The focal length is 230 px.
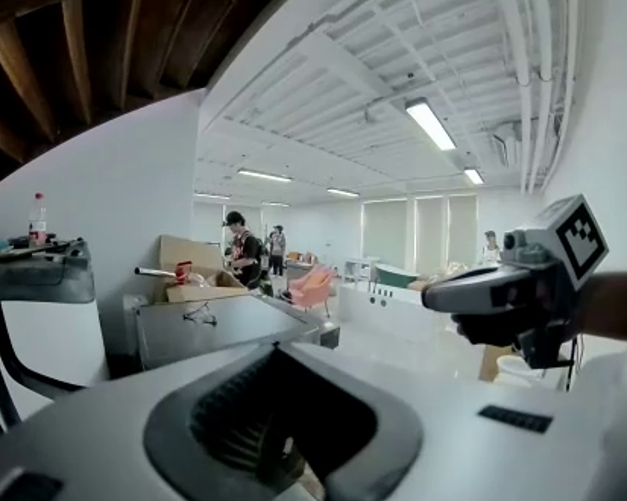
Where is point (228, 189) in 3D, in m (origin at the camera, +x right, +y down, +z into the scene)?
(-2.209, -1.625, 5.561)

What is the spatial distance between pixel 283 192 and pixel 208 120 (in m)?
4.20

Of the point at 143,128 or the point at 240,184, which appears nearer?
the point at 143,128

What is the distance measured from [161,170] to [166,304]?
4.216 feet

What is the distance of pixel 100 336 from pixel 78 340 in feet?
0.46

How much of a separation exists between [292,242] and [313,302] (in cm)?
375.6

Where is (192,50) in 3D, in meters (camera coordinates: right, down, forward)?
(-0.753, -1.337, 1.052)

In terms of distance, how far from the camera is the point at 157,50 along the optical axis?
2.772 ft

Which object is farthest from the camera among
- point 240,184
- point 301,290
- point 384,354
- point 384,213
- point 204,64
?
point 384,213

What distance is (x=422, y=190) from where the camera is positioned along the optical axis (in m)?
5.89

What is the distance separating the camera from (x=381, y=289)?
388.7cm

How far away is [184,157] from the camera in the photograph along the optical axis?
1.70 meters

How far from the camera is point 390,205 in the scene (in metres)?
6.49

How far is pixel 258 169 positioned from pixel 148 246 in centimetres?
361.9

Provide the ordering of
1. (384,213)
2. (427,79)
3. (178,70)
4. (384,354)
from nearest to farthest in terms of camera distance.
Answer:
(178,70) < (427,79) < (384,354) < (384,213)

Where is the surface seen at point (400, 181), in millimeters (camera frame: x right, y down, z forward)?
(2122, -1632, 5344)

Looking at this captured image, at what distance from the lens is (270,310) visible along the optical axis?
997 mm

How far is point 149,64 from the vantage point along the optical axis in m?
0.94

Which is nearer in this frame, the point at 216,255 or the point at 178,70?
the point at 178,70

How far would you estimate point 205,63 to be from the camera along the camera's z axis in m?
1.36

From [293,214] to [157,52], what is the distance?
6.50 meters

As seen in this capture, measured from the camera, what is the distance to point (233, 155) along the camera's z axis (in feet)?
12.59

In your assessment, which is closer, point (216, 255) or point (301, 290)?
point (216, 255)
